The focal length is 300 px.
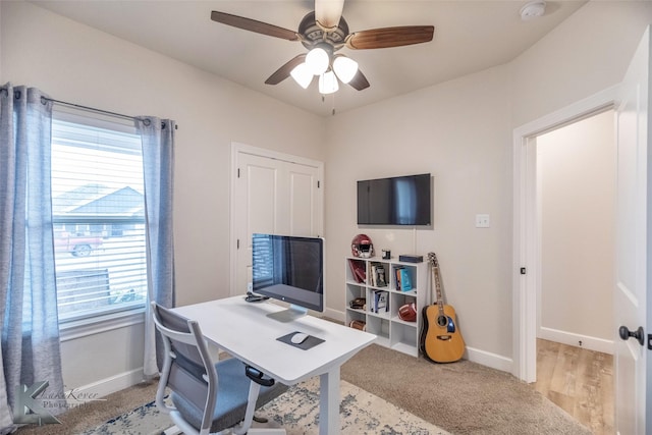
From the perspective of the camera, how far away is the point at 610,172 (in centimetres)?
288

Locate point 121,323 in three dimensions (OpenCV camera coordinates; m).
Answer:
(-1.53, 0.80, 2.23)

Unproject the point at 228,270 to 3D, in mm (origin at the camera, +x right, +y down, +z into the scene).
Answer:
(-952, 519, 2900)

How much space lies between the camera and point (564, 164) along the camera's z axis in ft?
10.3

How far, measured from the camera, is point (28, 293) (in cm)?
181

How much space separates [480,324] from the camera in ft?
8.79

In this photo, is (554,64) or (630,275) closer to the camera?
(630,275)

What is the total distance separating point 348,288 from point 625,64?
9.03ft

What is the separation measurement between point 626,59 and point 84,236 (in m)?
3.40

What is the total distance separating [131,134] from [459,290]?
3.10m

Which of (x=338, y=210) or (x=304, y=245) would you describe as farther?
(x=338, y=210)

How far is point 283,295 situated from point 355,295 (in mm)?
1763

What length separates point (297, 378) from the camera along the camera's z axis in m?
1.11

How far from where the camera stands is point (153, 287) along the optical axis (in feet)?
7.50

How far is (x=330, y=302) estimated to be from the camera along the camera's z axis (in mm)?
3879

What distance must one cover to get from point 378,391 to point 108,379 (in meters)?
1.98

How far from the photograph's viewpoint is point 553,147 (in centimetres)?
320

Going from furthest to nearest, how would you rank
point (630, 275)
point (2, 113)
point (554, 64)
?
point (554, 64) → point (2, 113) → point (630, 275)

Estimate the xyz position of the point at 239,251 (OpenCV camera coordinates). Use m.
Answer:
(-0.87, 0.34, 3.00)

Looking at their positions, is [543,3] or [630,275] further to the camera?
[543,3]

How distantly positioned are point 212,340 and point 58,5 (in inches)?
90.0

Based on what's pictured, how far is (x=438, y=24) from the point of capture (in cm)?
202

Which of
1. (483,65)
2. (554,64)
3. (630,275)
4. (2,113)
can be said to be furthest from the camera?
(483,65)
